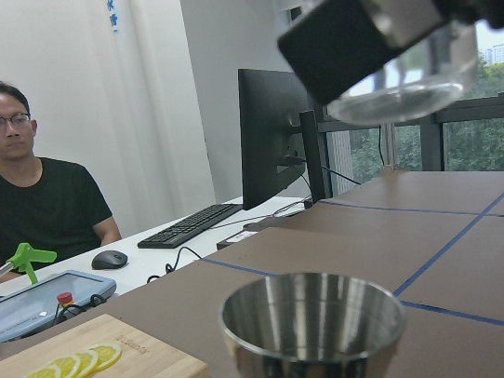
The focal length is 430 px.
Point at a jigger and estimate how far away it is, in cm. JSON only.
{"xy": [320, 370], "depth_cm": 15.6}
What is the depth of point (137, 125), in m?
2.580
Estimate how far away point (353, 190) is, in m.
1.229
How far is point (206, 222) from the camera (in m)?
1.448
